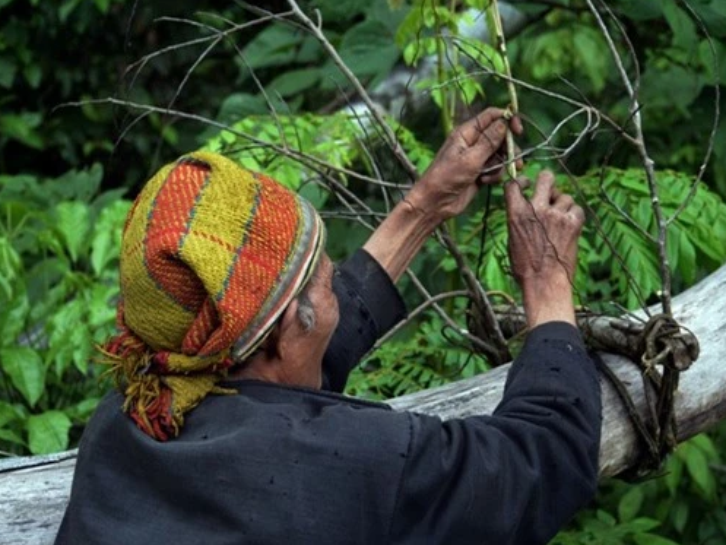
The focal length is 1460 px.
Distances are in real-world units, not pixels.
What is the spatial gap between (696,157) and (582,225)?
2.98 metres

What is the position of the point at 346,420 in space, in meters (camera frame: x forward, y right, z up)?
(2.11, -0.02, -0.21)

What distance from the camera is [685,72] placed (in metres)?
4.76

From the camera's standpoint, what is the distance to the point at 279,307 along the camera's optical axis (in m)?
2.14

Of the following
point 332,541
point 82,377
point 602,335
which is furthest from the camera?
point 82,377

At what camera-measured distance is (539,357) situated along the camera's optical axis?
7.42 feet

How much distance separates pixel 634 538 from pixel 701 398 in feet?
2.91

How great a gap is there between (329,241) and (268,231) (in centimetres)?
233

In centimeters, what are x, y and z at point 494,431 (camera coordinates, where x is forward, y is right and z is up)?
(213, 19, -23)

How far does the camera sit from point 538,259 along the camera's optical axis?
2.39 metres

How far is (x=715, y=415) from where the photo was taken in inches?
107

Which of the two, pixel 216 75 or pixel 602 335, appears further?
pixel 216 75

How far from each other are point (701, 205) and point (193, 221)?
1.76m

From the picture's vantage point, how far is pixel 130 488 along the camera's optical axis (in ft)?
7.08

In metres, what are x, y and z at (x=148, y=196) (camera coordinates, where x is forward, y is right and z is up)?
(2.14, -0.31, 0.11)

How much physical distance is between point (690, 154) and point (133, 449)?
3435 millimetres

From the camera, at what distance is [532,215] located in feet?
7.88

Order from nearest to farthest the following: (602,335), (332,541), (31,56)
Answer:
(332,541) → (602,335) → (31,56)

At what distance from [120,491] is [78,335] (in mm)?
1685

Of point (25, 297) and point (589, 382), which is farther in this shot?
point (25, 297)

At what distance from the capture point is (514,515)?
2.09 meters

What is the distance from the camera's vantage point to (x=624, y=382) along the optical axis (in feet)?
8.37

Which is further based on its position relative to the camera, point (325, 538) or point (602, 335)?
point (602, 335)
